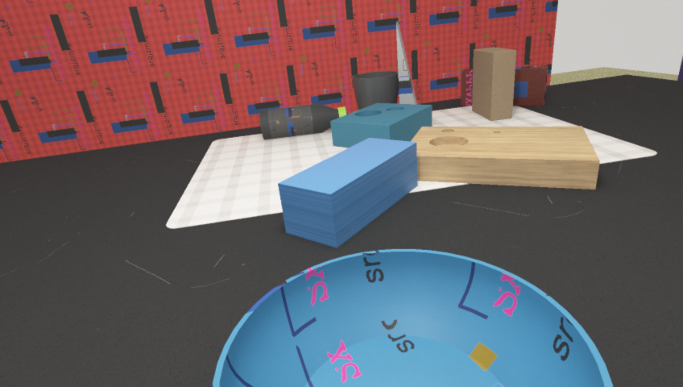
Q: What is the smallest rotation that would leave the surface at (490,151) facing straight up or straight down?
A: 0 degrees
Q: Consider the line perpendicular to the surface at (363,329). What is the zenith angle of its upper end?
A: 44 degrees
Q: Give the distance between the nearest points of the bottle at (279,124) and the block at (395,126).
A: 0.032 meters
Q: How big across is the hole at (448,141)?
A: 0.047 meters
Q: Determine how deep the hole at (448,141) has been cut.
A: 0.011 meters
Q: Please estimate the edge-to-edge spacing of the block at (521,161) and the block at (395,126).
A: 0.031 meters
